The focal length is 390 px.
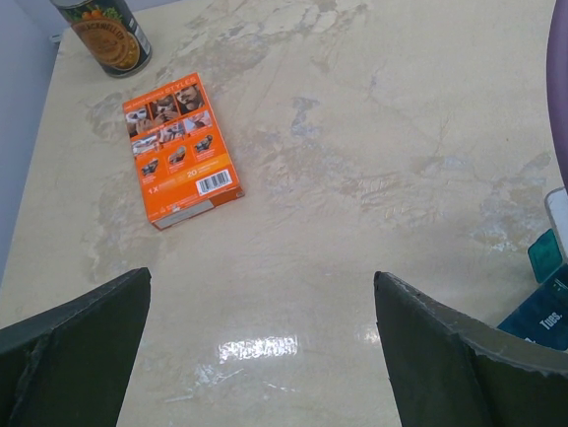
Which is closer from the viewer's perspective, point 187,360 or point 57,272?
point 187,360

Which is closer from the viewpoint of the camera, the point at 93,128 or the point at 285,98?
the point at 285,98

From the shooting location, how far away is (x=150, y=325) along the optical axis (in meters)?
0.359

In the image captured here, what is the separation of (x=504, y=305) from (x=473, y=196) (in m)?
0.101

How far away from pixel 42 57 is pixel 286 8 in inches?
14.67

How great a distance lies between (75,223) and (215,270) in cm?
18.1

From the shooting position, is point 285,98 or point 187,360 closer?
point 187,360

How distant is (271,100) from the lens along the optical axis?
1.486 feet

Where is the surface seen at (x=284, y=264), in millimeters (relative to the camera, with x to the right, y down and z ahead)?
(0, 48, 362)

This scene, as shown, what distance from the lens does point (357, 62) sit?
45.5 cm

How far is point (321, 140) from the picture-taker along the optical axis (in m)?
0.416

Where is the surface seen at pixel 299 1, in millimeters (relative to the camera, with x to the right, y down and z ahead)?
(21, -289, 522)

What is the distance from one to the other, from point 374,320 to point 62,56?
22.46 inches

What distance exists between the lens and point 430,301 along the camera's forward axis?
4.32 inches

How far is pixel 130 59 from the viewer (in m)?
0.498

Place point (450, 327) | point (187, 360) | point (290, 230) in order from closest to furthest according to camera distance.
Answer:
point (450, 327) → point (187, 360) → point (290, 230)

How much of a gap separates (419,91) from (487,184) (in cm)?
13.0

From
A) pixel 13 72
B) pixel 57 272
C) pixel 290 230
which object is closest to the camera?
pixel 290 230

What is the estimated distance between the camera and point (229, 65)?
19.36 inches

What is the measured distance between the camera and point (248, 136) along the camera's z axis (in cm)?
43.5

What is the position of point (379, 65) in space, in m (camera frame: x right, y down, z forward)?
(0.111, -0.172, 0.447)

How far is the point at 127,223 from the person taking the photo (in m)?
0.413

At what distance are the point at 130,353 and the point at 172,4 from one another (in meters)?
0.581
